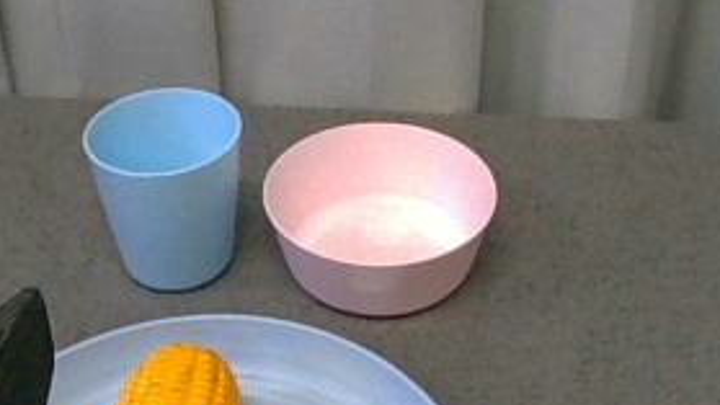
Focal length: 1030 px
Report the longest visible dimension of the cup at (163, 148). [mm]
I'd say 104 mm.
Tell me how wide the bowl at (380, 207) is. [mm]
I'd put it at 115 mm.
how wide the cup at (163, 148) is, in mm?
Best guess: 66 mm.
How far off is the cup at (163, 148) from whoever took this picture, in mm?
The camera is 550 mm from the cup at (163, 148).
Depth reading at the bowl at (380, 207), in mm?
582 mm or so.
